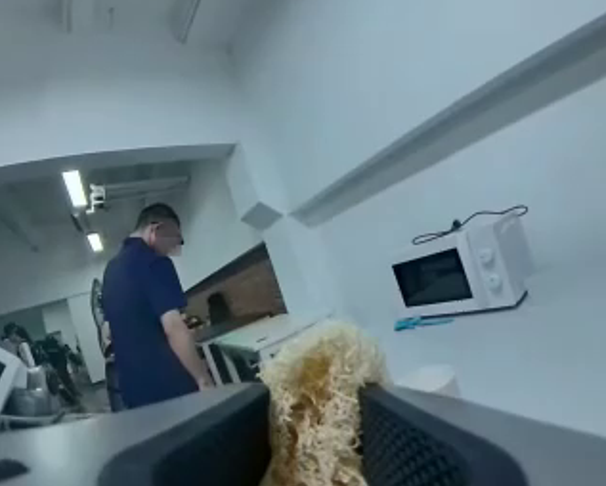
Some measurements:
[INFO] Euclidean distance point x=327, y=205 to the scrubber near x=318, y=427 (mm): 1826
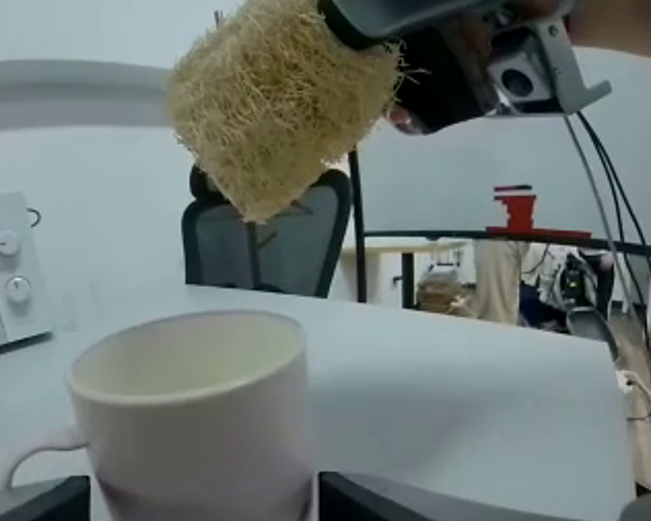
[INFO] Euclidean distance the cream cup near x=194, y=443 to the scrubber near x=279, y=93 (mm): 102
